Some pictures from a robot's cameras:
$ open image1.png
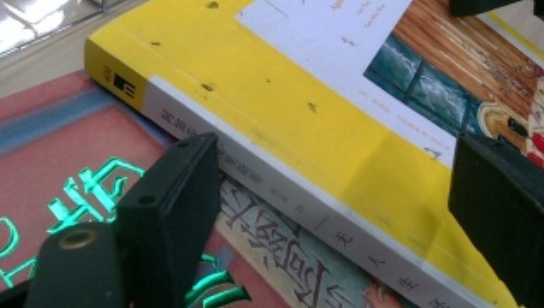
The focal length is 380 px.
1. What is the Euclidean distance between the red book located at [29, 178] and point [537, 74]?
It's about 20.3 centimeters.
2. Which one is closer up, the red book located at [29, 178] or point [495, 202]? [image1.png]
Closer: point [495, 202]
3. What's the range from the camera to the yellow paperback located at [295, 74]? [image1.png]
Close to 10.6 centimeters.
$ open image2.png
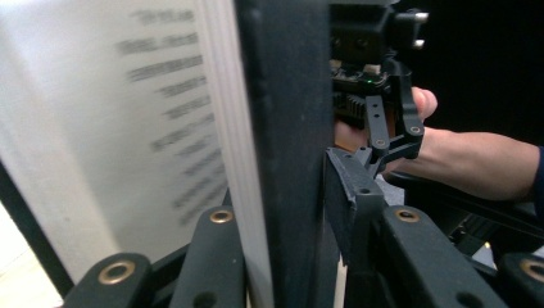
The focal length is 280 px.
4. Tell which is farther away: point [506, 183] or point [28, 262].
Point [506, 183] sits farther back.
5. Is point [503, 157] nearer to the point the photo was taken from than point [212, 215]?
No.
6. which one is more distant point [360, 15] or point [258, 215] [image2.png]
Point [360, 15] is the farther one.
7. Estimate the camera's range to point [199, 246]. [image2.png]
6.1 centimeters.
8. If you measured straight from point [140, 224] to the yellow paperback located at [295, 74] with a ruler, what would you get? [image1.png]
That's roughly 6.1 centimeters.
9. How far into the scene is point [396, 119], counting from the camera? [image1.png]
Roughly 11.1 centimeters from the viewpoint.
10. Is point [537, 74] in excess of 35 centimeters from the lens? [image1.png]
No.
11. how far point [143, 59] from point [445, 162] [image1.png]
Looks like 8.8 centimeters.
